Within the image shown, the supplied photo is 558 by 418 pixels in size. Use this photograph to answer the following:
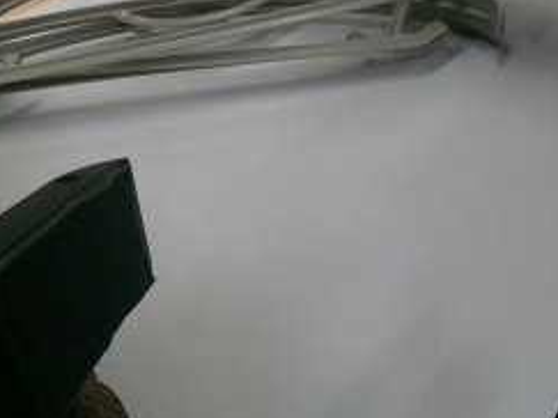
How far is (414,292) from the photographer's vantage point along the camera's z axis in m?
0.214

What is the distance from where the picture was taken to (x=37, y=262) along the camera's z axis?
69 millimetres

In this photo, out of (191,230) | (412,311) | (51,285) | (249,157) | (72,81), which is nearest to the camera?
(51,285)

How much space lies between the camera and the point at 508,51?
330 mm

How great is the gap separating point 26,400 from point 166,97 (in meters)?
0.299

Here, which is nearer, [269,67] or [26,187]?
[26,187]

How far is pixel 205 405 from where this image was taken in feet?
0.641

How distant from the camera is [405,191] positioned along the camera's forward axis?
25.6cm

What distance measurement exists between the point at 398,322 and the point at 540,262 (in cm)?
7.3

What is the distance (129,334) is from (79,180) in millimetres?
153

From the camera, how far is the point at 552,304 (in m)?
0.199

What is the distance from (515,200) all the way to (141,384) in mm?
193

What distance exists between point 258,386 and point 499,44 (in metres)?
0.283

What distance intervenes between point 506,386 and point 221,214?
0.158 meters

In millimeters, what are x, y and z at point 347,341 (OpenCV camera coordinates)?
(29, 55, 204)

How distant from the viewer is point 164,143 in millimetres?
314

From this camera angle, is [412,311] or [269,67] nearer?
[412,311]

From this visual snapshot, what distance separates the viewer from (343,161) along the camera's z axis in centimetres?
27.9

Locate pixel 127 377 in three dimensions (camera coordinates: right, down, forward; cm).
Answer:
(-6.0, 6.8, 20.9)

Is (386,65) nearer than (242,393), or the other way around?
(242,393)

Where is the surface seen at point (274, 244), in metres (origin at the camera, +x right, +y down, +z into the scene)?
(-0.001, 0.017, 0.246)

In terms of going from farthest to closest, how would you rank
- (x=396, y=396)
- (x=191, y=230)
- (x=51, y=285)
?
(x=191, y=230) → (x=396, y=396) → (x=51, y=285)

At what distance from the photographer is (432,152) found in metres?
0.273
